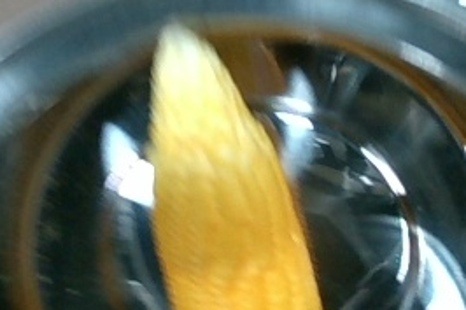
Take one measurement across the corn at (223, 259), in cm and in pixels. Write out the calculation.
True span ≈ 4.4 cm
Endpoints: (163, 275), (306, 239)
Apparent span = √((306 − 163)² + (275 − 239)²) = 147 px
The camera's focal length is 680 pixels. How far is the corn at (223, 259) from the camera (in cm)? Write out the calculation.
Distance = focal length × true span / apparent span = 680 × 4.4 / 147 = 20.4 cm
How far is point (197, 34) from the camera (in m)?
0.18
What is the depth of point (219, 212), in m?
0.19
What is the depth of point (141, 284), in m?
0.27
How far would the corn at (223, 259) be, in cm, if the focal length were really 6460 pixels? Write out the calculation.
Distance = focal length × true span / apparent span = 6460 × 4.4 / 147 = 193.4 cm
